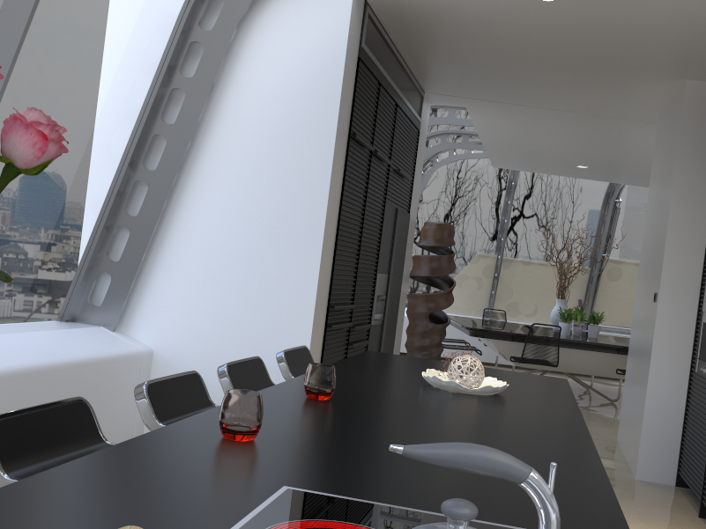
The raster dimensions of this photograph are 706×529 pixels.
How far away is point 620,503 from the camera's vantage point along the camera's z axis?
4.81 metres

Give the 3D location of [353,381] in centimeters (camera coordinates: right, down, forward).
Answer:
(0, 43, 285)

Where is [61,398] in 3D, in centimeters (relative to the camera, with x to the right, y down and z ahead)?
(-144, 67, 393)

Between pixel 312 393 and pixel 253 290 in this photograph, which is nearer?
pixel 312 393

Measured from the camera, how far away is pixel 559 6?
14.6 feet

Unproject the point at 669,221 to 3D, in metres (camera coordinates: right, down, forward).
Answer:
(2.27, -0.31, 5.53)

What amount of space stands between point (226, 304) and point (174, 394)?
222 centimetres

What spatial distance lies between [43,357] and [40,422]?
84.7 inches

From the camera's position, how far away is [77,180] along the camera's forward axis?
4365mm

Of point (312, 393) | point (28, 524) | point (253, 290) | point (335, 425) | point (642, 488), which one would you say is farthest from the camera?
point (642, 488)

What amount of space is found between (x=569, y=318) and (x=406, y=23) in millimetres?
5470

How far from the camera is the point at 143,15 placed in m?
4.31

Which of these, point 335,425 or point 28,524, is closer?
point 28,524

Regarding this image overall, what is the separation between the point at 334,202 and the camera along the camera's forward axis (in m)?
4.68

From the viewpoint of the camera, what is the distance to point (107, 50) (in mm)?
4157

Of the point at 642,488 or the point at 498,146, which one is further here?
the point at 498,146

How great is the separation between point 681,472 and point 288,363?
3318 millimetres

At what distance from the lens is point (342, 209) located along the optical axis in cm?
483

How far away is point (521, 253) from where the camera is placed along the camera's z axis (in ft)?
40.6

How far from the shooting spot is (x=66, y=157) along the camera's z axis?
4.20m

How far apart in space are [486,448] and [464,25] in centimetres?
455

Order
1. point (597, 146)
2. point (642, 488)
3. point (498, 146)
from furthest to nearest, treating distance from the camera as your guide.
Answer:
point (498, 146), point (597, 146), point (642, 488)

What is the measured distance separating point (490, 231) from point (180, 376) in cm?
1016
